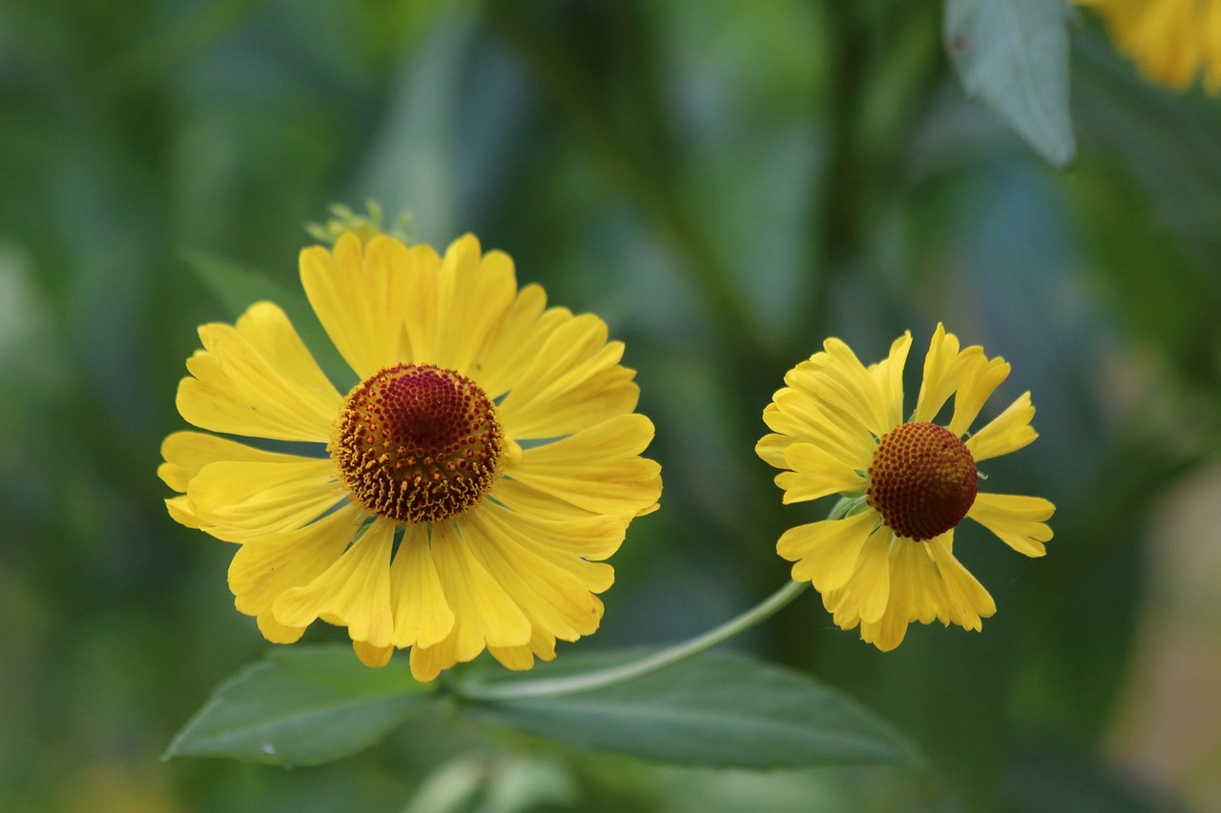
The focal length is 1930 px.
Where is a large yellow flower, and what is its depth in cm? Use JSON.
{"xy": [415, 457], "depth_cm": 20.6}
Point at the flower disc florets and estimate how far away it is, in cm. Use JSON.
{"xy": [418, 443], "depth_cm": 20.4}
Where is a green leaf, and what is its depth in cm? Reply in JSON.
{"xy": [705, 718], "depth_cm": 21.0}
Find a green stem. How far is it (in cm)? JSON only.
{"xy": [641, 664], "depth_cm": 19.7}
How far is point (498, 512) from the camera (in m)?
0.20
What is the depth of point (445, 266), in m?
0.20
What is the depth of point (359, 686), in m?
0.21
